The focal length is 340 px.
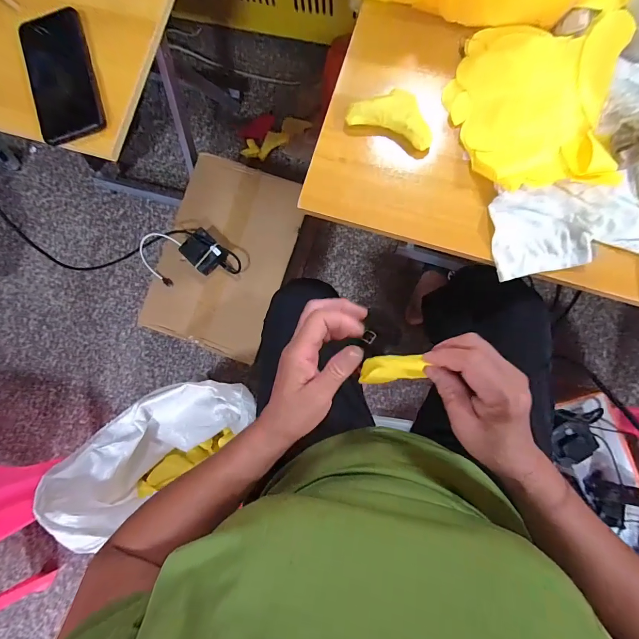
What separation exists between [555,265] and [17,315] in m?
1.280

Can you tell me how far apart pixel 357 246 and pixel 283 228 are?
9.67 inches

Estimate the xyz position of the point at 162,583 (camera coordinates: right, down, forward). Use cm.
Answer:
(-10.1, 17.0, 21.4)

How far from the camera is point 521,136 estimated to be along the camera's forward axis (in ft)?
1.318

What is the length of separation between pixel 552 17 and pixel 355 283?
59.9 cm

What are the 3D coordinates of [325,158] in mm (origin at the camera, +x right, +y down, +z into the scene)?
(7, -201, 432)

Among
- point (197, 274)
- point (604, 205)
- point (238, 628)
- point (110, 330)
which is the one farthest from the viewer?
point (110, 330)

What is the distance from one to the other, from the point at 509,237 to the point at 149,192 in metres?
0.967

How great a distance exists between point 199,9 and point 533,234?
3.556 feet

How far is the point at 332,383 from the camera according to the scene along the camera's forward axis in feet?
0.918

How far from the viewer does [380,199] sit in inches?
17.24

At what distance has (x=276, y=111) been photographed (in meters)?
1.021

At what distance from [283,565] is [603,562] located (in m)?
0.262

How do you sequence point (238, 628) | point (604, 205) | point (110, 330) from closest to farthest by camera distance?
point (238, 628)
point (604, 205)
point (110, 330)

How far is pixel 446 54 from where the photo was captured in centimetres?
44.1

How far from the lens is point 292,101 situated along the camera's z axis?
1.026m

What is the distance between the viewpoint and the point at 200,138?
3.353 feet

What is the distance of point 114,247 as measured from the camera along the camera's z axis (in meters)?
0.979

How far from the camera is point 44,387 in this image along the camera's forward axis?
37.24 inches

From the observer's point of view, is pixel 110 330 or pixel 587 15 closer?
pixel 587 15

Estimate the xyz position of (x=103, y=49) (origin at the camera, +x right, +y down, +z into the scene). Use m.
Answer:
(-0.267, -0.333, 0.426)

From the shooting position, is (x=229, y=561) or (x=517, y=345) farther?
(x=517, y=345)
